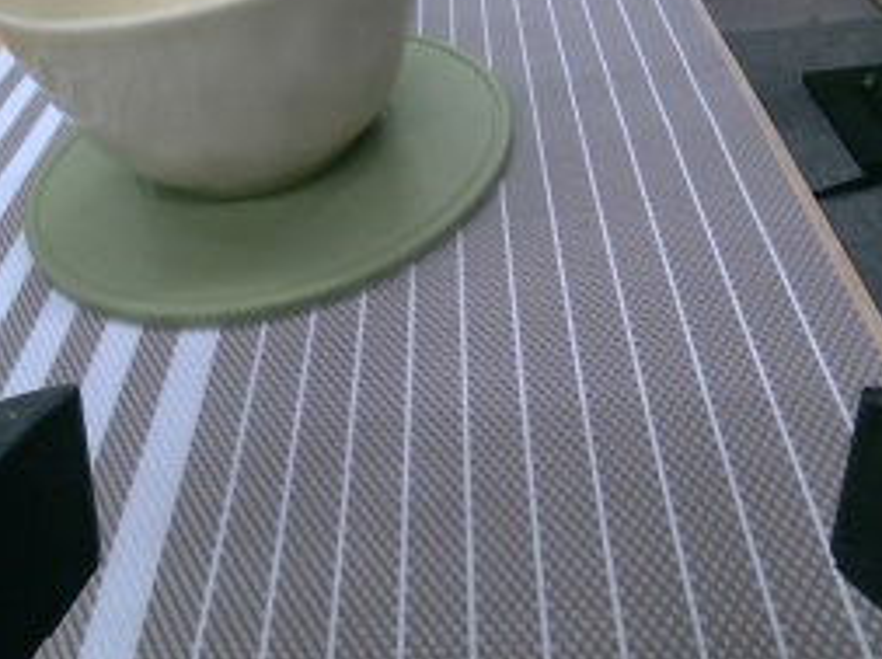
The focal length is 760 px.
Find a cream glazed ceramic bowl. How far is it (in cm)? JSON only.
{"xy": [207, 50], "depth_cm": 17.1}
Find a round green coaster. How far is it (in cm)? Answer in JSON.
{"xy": [162, 256], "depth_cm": 21.6}
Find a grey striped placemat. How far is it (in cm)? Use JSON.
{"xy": [468, 482], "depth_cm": 15.5}
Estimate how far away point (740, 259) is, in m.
0.18
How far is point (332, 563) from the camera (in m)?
0.15
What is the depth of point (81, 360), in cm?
20.0
